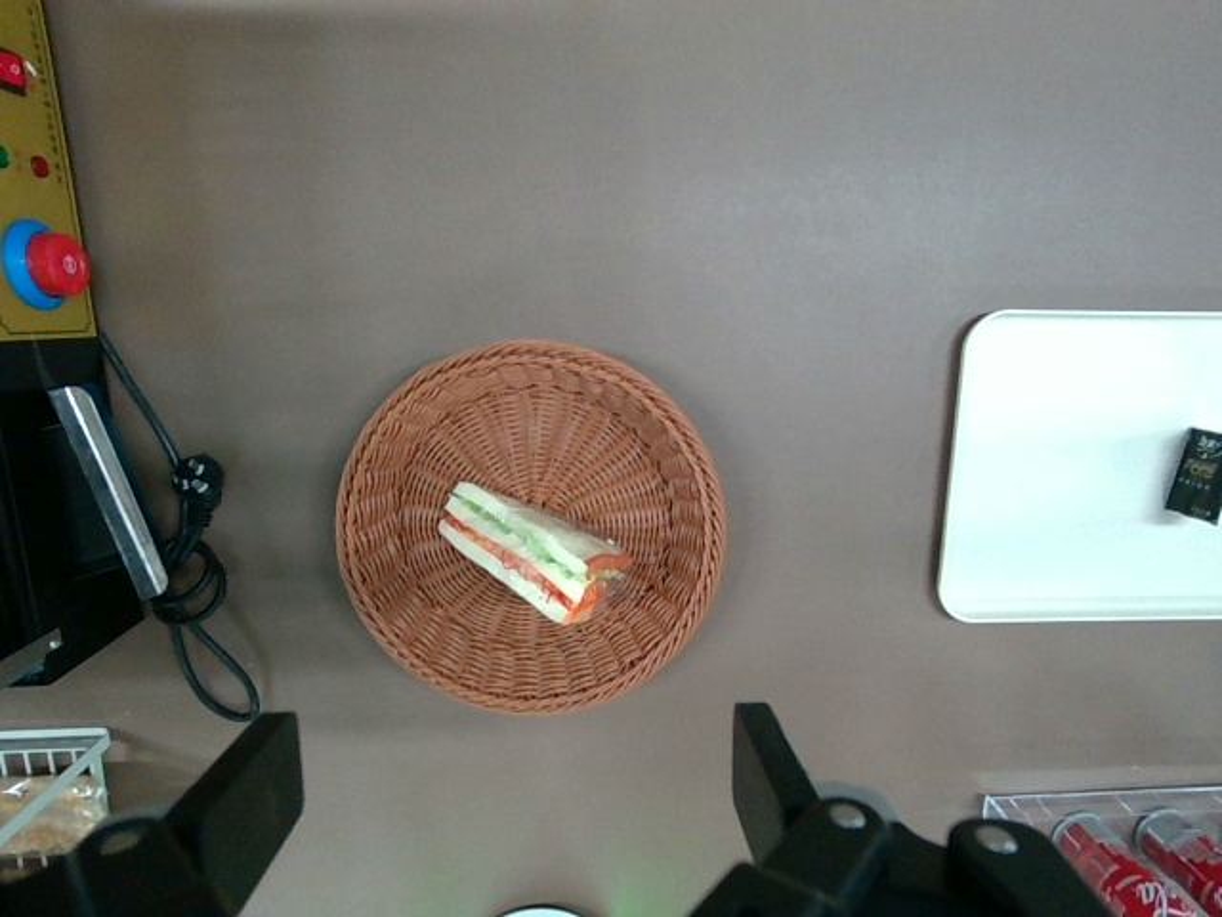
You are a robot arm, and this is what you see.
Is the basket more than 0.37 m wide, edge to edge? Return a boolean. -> False
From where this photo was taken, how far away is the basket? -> 0.582 m.
